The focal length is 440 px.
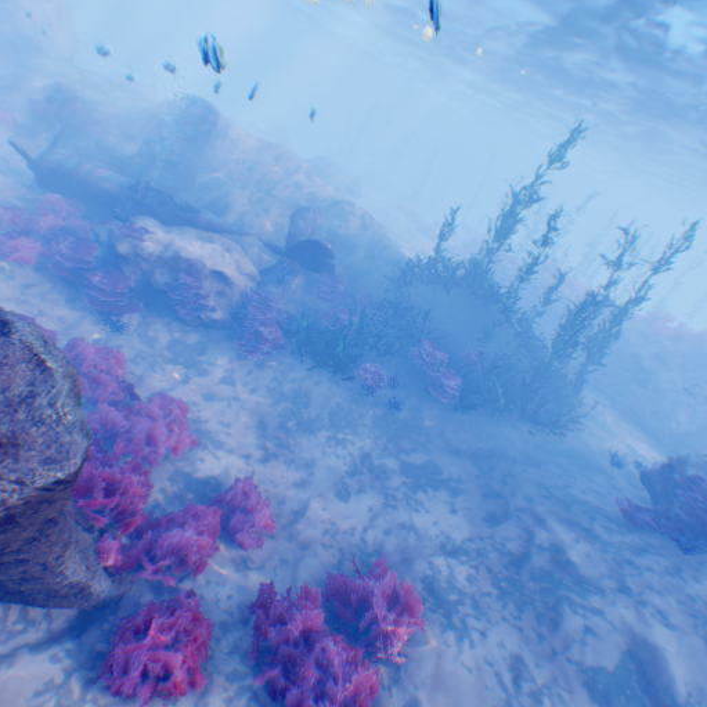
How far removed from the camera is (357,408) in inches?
514

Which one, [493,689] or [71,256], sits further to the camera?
[71,256]

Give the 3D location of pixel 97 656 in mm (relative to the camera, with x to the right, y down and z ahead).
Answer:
(-2843, 3360, 5392)

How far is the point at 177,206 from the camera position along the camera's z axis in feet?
52.7

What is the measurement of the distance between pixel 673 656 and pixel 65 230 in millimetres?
17613

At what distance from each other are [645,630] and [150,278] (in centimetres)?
1412

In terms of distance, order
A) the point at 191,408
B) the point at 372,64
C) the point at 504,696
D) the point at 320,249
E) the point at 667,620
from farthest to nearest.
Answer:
1. the point at 372,64
2. the point at 320,249
3. the point at 191,408
4. the point at 667,620
5. the point at 504,696

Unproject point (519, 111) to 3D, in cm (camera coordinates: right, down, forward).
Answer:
(1587, -2312, 3976)

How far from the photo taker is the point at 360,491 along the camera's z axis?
10450 mm

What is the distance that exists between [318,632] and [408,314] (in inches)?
454

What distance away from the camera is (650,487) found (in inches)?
451

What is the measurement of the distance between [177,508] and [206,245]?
29.5 feet

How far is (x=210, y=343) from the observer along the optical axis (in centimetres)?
1375

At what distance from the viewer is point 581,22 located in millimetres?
15861

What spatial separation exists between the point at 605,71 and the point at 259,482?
23.5 metres

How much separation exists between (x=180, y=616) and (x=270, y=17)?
3006 inches

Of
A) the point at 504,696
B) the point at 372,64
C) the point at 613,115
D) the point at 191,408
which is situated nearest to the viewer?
the point at 504,696

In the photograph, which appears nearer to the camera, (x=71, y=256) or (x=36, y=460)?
(x=36, y=460)

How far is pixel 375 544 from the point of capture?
9.06 meters

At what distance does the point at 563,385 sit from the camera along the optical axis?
15.8m

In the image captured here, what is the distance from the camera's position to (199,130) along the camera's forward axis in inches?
727

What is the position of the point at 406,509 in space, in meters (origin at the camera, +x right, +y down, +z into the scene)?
(1.19, 3.42, 10.06)

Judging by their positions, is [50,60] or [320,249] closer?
[320,249]
